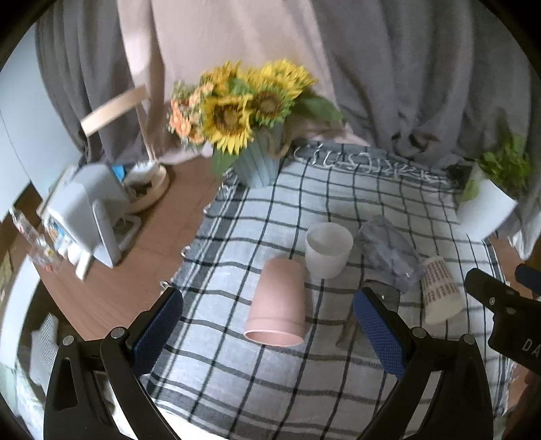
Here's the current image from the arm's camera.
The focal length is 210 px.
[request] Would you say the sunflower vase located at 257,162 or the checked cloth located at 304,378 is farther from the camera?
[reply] the sunflower vase
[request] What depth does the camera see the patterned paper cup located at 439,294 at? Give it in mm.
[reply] 208 mm
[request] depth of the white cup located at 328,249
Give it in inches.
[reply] 10.8 in
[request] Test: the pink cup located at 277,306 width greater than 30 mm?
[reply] yes
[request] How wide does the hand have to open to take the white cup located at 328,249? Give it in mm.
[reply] 63 mm
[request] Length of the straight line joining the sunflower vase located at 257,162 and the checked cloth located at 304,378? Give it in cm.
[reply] 38.4 cm
